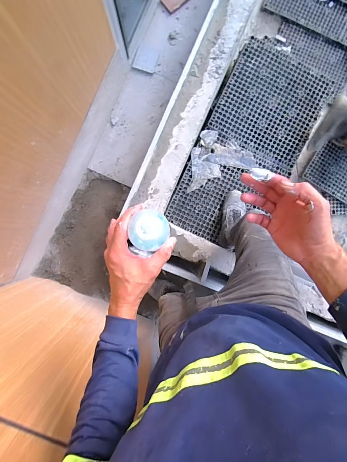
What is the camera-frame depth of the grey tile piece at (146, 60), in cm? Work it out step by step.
Edges: (150, 47), (142, 72)
Physical span across the view ≈ 13.7 cm
Span in pixels = √((150 − 142)² + (72 − 47)²) = 26 px
Focal length ≈ 250 px
Distance = focal length × physical span / span in pixels = 250 × 13.7 / 26 = 131.7 cm
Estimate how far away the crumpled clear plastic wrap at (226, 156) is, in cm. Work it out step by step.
Edges: (190, 161), (255, 161)
Physical span across the view ≈ 32.8 cm
Span in pixels = 255 − 190 = 65 px
Distance = focal length × physical span / span in pixels = 250 × 32.8 / 65 = 126.2 cm
